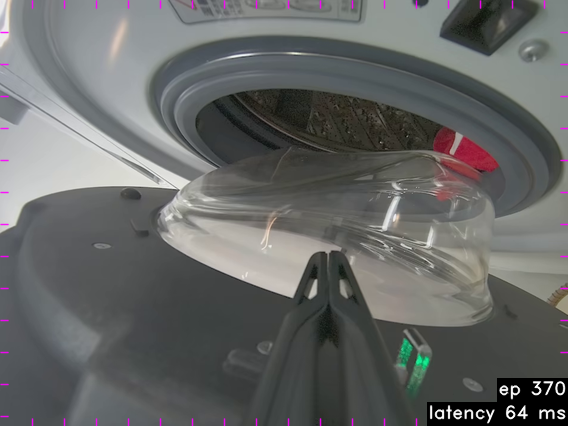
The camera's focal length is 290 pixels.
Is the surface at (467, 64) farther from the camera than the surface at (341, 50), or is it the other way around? surface at (341, 50)
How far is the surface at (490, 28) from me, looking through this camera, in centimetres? 9.1
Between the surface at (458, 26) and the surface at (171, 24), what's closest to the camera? surface at (458, 26)
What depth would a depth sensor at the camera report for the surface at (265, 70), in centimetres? 16.0
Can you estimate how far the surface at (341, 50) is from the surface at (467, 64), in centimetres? 5.5
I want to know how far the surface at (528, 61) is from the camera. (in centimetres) 9.7
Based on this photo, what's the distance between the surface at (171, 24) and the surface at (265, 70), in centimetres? 5.1
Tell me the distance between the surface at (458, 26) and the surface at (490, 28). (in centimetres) 1.1
